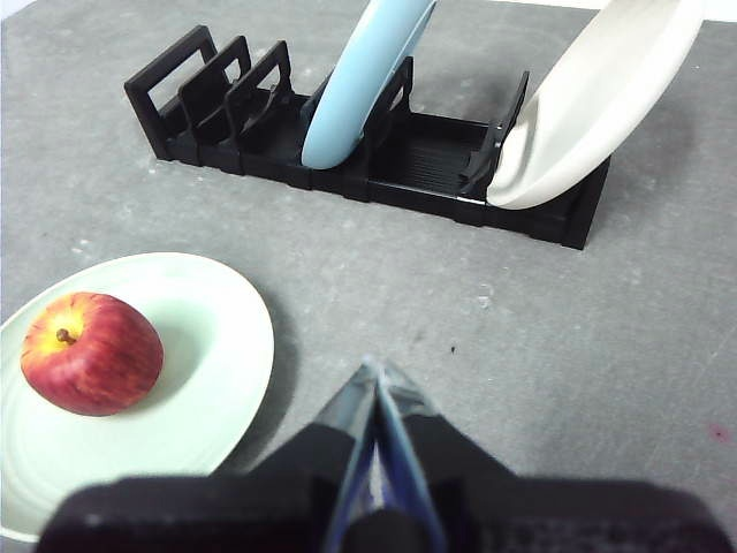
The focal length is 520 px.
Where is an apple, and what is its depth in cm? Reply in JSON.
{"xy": [93, 351], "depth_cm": 28.1}
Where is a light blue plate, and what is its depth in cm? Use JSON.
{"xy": [385, 37], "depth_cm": 31.2}
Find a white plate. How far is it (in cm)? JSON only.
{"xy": [209, 316], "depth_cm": 36.8}
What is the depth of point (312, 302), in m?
0.380
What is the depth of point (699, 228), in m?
0.397
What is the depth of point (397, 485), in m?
0.097
